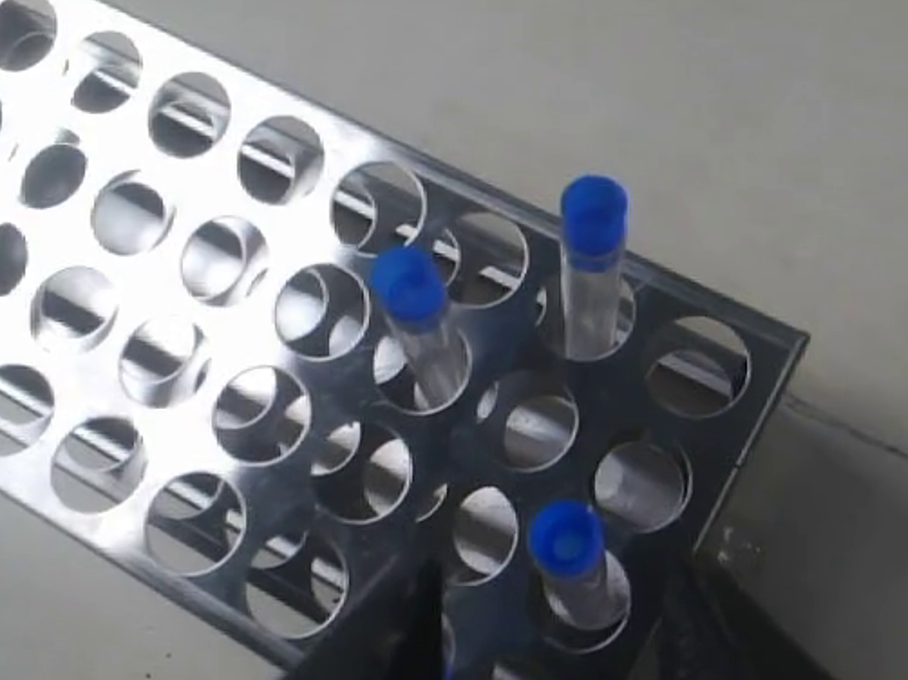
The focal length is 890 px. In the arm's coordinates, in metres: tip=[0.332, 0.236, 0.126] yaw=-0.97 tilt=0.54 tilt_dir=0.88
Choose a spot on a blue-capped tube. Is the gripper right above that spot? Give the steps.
Blue-capped tube: at (594, 201)
Spot straight below the gripper: (585, 596)
Offset right in the image ≈ 0.003 m
Offset up in the image ≈ 0.067 m
Image right, in the arm's axes = (cos(yaw), sin(yaw)) = (cos(-0.97), sin(-0.97)) = (0.565, -0.825)
Image up, in the arm's axes = (-sin(yaw), cos(yaw)) = (0.825, 0.565)
Move = offset right × image right + offset up × image up = 0.003 × (0.565, -0.825) + 0.067 × (0.825, 0.565) = (0.057, 0.035) m
Goal = tip + move = (0.332, 0.236) + (0.057, 0.035) = (0.389, 0.271) m
Length of the move = √(0.057² + 0.035²) = 0.067 m
Lined up (within 0.02 m)? 0.067 ≥ 0.02, so no
